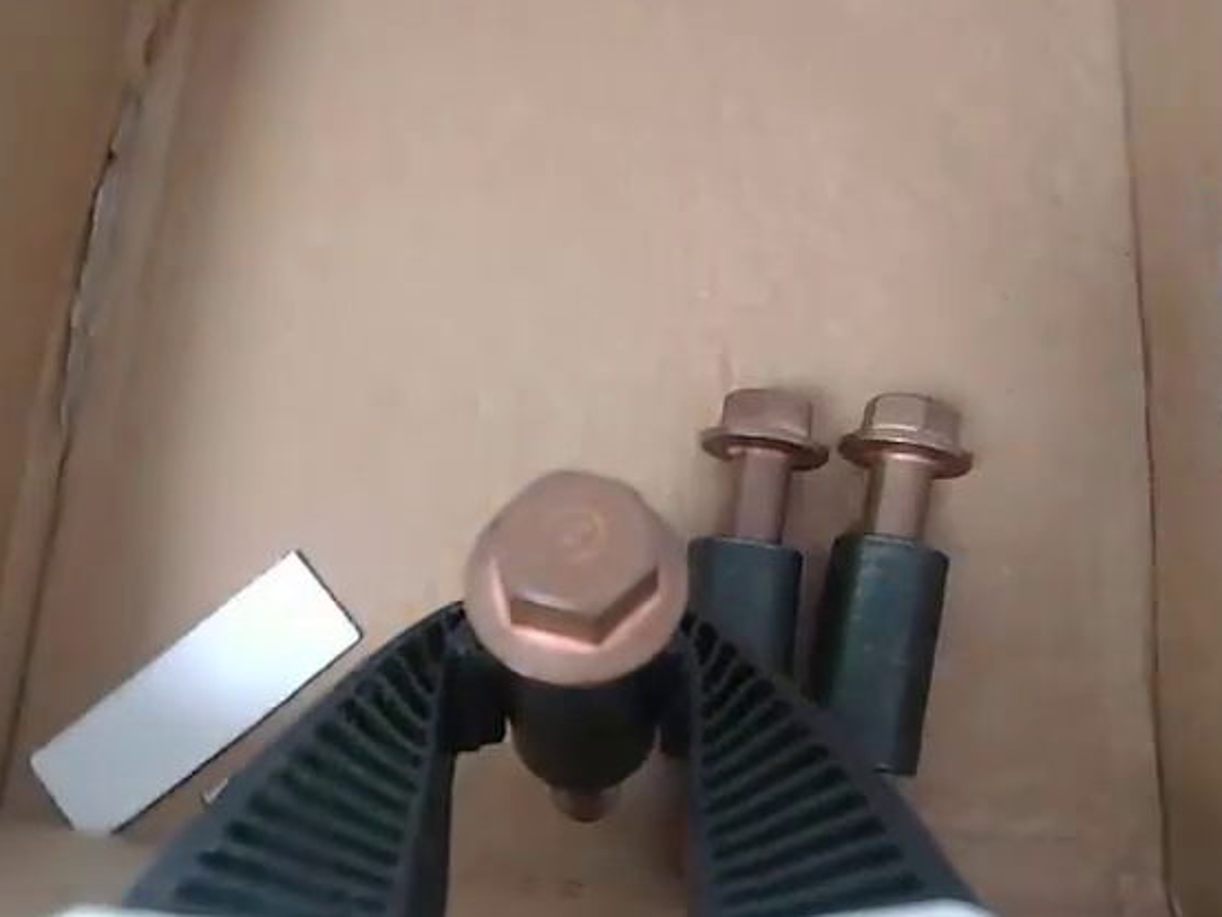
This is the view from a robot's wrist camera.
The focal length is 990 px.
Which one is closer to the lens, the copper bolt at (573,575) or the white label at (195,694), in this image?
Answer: copper bolt
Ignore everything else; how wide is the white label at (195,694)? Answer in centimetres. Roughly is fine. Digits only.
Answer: 2
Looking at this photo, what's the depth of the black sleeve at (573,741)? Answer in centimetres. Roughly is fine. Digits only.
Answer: 12
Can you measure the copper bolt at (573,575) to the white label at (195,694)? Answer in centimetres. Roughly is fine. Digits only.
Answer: 9
